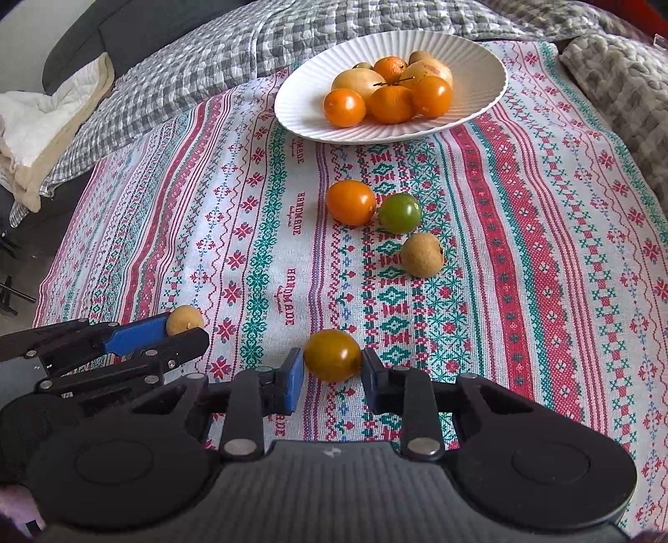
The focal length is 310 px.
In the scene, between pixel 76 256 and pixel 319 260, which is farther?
pixel 76 256

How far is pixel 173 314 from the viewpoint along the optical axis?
183mm

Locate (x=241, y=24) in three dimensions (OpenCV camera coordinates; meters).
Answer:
(-0.151, -0.437, 0.372)

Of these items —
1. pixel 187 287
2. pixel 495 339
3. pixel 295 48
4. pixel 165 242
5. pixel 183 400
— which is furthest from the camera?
pixel 295 48

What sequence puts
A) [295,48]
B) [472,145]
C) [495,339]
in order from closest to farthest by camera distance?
1. [495,339]
2. [472,145]
3. [295,48]

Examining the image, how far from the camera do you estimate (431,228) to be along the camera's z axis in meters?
0.192

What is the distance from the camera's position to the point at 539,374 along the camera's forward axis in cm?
13.2

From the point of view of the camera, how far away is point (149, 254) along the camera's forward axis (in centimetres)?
27.1

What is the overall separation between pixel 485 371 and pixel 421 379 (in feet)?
0.246

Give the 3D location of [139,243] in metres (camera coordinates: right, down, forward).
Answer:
(-0.207, -0.044, 0.288)

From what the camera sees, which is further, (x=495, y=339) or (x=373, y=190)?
(x=373, y=190)

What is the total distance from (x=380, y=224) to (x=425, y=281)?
0.048 metres

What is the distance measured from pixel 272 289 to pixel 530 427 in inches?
6.98

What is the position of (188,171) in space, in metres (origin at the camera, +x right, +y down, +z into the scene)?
(-0.156, -0.123, 0.301)

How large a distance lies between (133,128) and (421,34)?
18.99 inches

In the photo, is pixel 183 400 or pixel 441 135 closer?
pixel 183 400

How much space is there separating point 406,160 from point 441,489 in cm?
21.8

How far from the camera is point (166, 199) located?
293mm

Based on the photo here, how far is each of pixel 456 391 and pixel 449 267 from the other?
0.333 feet

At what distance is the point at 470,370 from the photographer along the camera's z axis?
14.6 centimetres

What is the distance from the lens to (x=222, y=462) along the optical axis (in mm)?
52

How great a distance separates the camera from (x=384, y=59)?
0.235 metres

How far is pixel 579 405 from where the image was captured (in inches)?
4.53
